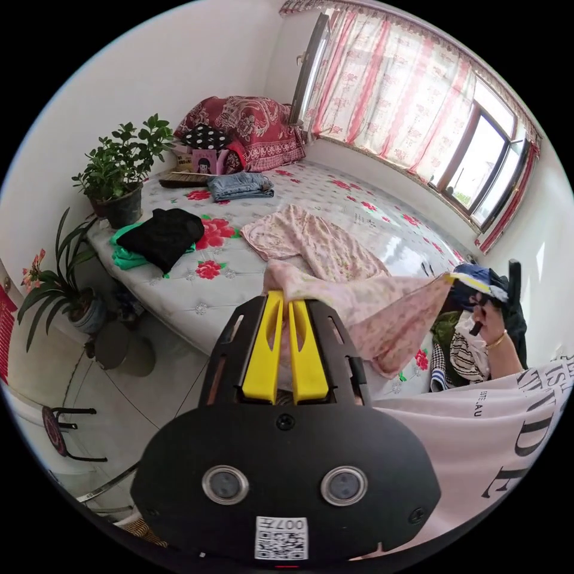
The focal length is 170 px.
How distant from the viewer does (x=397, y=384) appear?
38.4 centimetres

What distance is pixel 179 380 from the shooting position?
919 mm

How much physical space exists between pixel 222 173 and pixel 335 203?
31.01 inches

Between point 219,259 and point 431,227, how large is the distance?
7.349ft

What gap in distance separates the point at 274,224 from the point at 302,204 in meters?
0.309

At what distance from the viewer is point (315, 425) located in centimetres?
4.5

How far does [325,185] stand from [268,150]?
568mm

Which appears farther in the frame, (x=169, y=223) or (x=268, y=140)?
(x=268, y=140)

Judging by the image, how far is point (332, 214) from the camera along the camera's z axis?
0.901m

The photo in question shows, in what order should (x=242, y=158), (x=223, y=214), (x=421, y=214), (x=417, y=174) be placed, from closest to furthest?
(x=223, y=214)
(x=242, y=158)
(x=417, y=174)
(x=421, y=214)

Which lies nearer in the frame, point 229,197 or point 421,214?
point 229,197

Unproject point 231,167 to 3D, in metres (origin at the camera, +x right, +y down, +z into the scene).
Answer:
(-0.374, -0.815, 0.889)

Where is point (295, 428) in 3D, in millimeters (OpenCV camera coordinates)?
(2, 45, 44)

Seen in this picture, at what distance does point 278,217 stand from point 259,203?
167 mm

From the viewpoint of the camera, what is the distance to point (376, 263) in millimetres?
704

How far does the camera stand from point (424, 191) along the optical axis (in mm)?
1302

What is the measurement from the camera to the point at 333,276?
0.584 metres

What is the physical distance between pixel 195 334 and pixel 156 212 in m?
0.494

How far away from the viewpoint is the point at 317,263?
594 mm

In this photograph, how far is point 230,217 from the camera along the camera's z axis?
67.1cm

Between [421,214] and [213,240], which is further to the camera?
[421,214]

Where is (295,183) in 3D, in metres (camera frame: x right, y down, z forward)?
(0.047, -0.805, 1.102)

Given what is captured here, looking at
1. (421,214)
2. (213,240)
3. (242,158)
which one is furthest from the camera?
(421,214)
